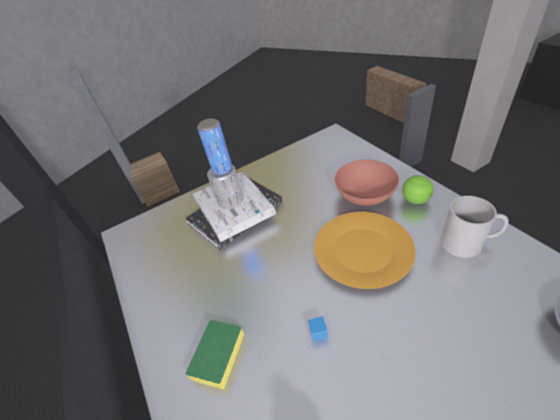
**From where this photo was taken, how far away is the box at x=238, y=215?
A. 0.890 meters
B. 0.542 meters**
A.

**what's the real distance the cube at x=318, y=328 to the box at x=238, y=215
A. 0.730 meters
B. 0.375 meters
C. 0.193 meters
D. 0.099 meters**
B.

**Measure how much further back the spot at x=214, y=154 is relative to the cube at x=318, y=328.
A. 0.152 meters
B. 0.080 meters
C. 0.042 meters
D. 0.289 meters**
A.

**The plate at x=364, y=250 or the sponge at x=215, y=354, farther from camera?
A. the plate
B. the sponge**
A.

**quick q: the spot at x=256, y=132 under 5.5 meters from the cam?
A. Yes
B. No**
A.

**Which one is farther, camera-wise: the spot at x=492, y=101 or the spot at x=424, y=150?
A. the spot at x=492, y=101
B. the spot at x=424, y=150**
B.

**what is distance of the spot at x=190, y=334 to the camera
A. 0.497 meters
B. 0.712 meters
C. 0.346 meters**
B.

